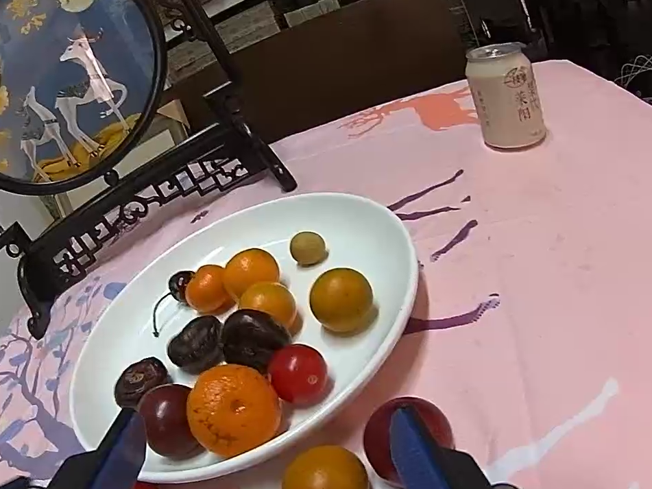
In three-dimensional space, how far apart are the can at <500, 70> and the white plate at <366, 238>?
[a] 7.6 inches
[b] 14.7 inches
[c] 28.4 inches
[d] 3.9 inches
[a] 7.6 inches

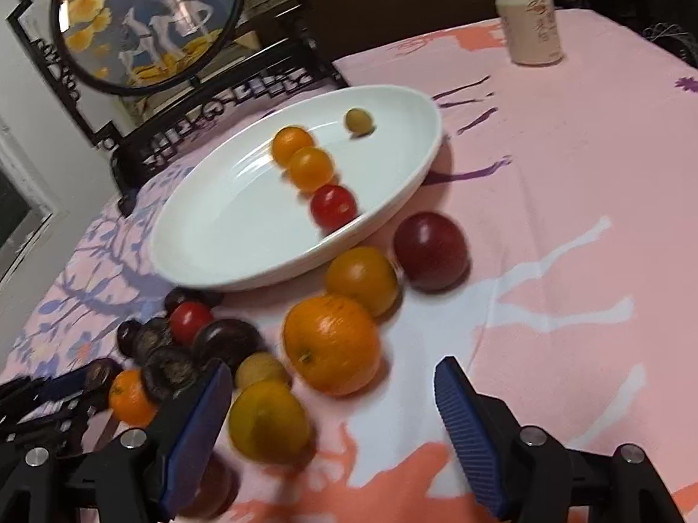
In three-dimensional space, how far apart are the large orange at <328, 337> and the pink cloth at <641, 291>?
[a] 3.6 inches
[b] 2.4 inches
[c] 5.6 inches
[c] 5.6 inches

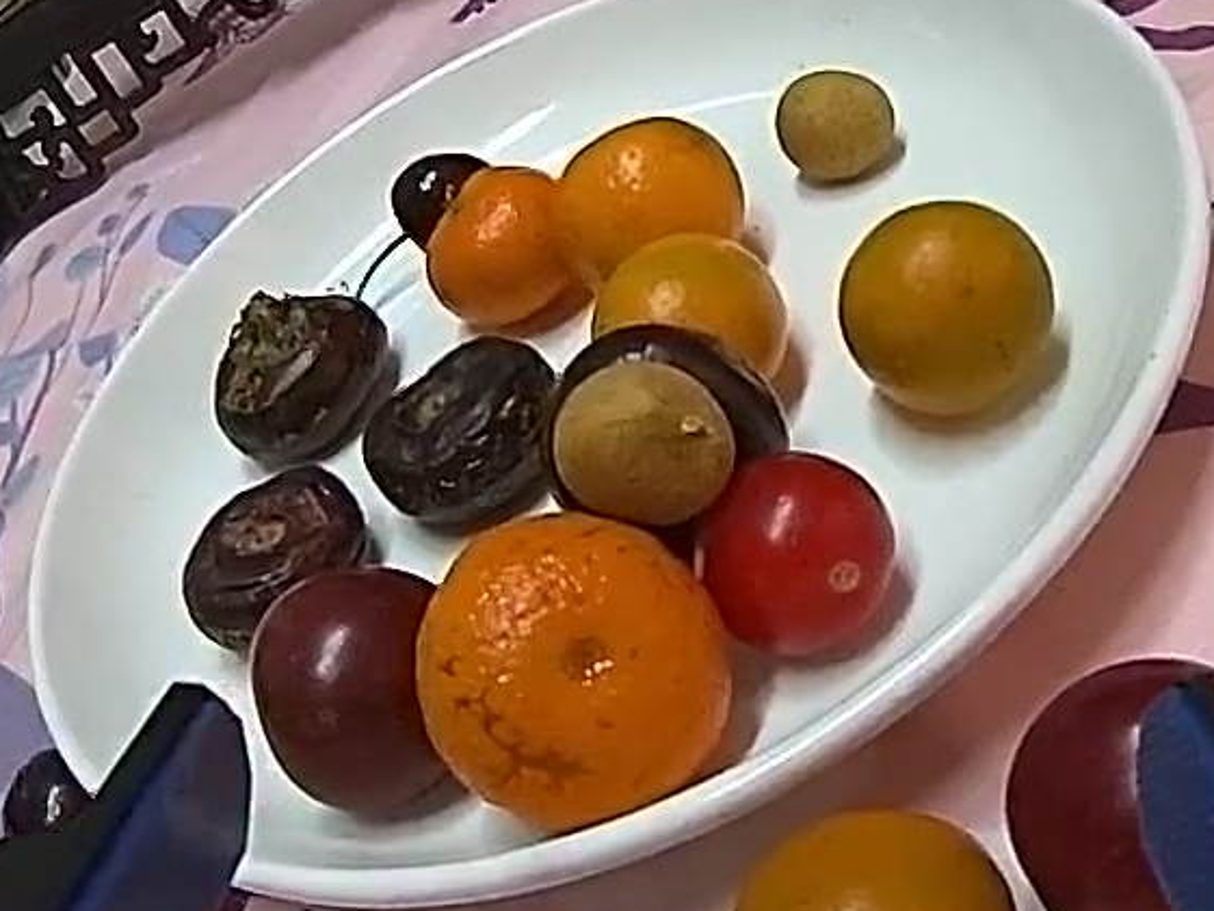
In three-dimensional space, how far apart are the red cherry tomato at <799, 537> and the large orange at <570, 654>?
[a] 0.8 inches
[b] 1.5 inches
[b] 1.5 inches

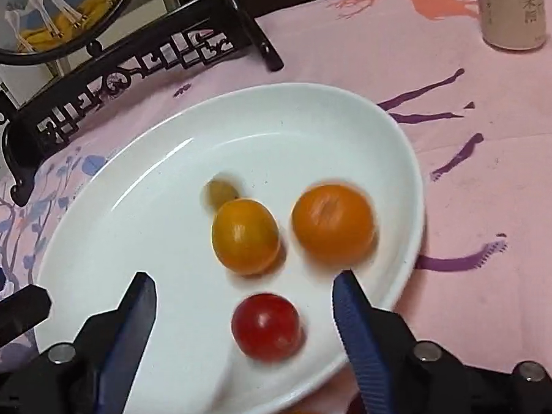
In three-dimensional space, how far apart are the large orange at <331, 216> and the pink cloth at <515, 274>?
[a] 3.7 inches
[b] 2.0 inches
[a] 3.7 inches

